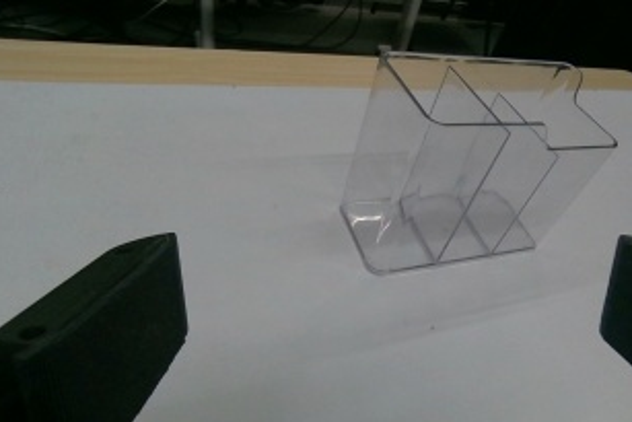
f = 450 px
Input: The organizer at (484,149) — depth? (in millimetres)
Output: About 203 mm
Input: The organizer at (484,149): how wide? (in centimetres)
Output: About 13.5 cm
